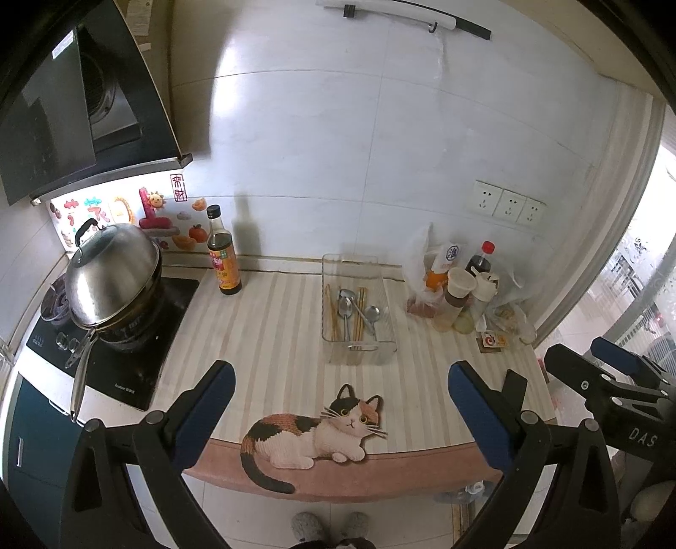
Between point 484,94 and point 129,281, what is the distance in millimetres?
876

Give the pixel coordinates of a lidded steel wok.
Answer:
(112, 279)

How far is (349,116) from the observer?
0.442m

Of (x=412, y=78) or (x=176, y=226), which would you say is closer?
(x=412, y=78)

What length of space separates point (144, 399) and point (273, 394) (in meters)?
0.302

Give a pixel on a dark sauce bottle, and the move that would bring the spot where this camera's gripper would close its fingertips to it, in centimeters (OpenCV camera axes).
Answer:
[223,252], offset (-26.4, -11.3, 43.5)

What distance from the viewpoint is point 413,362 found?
0.566 meters

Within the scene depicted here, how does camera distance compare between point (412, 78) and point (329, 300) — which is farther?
point (329, 300)

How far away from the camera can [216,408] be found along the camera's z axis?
89mm

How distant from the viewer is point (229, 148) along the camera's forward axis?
0.486 m

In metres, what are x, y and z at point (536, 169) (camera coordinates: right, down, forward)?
(0.525, -0.305, 0.466)

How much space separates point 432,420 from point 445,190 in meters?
0.525

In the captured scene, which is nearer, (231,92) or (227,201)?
(231,92)

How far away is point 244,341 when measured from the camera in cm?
56.1

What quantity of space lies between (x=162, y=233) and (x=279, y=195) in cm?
40.6

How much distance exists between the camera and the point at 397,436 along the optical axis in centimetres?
43.7

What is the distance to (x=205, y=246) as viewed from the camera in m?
0.689

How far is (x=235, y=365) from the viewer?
516mm

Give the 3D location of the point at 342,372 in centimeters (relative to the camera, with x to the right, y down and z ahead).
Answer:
(1.6, 18.7, 53.6)

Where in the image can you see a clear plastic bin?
(382, 350)
